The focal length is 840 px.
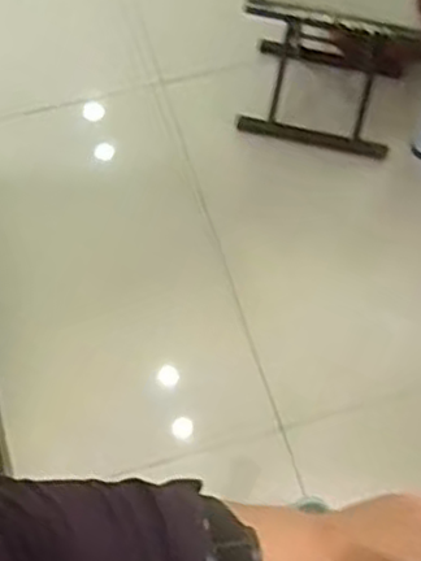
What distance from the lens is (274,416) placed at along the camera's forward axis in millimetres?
1449

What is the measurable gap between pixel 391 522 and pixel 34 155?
1.527m

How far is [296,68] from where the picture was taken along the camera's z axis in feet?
5.625

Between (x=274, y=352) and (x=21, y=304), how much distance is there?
1.987 ft

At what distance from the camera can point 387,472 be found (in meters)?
1.658

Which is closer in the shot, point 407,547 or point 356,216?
point 407,547

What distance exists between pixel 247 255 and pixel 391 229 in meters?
0.341

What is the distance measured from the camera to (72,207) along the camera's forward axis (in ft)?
6.298

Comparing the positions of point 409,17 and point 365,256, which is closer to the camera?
point 409,17

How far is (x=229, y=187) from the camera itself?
195.3cm

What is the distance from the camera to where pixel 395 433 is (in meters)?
1.663

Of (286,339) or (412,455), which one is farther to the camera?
(286,339)

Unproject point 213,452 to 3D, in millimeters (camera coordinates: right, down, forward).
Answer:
(6, 306, 1479)

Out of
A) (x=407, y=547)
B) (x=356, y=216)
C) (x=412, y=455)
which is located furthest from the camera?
(x=356, y=216)

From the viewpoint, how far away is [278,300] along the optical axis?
1.973m

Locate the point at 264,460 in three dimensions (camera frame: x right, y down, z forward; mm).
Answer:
(92, 306, 1419)

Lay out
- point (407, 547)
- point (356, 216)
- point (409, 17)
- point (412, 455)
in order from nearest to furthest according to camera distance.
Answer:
1. point (407, 547)
2. point (409, 17)
3. point (412, 455)
4. point (356, 216)

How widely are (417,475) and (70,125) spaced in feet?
3.539

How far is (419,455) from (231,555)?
1.271m

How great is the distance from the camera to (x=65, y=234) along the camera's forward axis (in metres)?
1.907

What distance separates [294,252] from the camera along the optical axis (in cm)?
192.2

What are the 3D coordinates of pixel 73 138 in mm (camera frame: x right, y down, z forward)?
(-312, -321, 1927)

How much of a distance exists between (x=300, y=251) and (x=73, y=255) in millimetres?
514
